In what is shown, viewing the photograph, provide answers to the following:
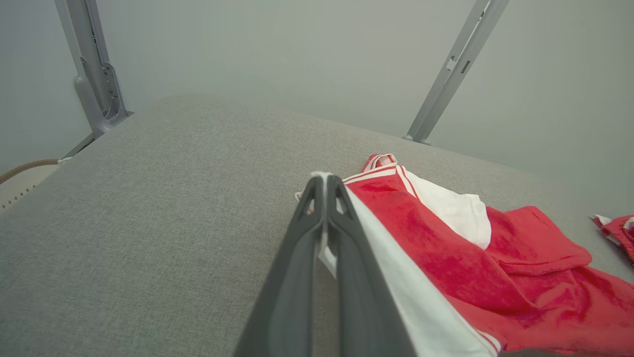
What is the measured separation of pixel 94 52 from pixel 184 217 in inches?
29.83

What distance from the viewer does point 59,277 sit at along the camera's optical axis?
0.598 ft

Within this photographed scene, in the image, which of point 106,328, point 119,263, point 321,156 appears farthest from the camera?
point 321,156

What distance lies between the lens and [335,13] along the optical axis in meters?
0.607

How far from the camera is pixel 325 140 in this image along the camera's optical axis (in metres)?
0.404

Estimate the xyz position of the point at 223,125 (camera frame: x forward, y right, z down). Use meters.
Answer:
(0.379, -0.145, -0.070)

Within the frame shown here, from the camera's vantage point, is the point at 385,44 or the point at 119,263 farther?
the point at 385,44

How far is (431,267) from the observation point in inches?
8.64

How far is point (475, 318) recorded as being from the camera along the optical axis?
188mm

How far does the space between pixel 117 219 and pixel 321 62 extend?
0.614 metres

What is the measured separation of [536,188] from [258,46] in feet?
2.420

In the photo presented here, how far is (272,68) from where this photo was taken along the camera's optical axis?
0.704 meters

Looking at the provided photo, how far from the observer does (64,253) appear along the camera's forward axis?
19.7cm

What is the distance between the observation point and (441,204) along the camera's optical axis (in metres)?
0.320

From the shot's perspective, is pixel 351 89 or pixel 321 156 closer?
pixel 321 156

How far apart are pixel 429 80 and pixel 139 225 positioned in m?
0.750

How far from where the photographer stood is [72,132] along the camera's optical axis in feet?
2.038

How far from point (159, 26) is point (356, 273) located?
85.0cm

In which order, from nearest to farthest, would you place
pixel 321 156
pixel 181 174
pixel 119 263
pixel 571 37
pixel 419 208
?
pixel 119 263 < pixel 419 208 < pixel 181 174 < pixel 321 156 < pixel 571 37

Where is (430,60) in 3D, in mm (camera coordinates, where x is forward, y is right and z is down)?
(661, 316, -303)

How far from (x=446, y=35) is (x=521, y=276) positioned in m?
0.608

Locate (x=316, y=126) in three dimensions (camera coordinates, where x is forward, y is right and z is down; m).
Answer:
(0.443, 0.001, -0.080)
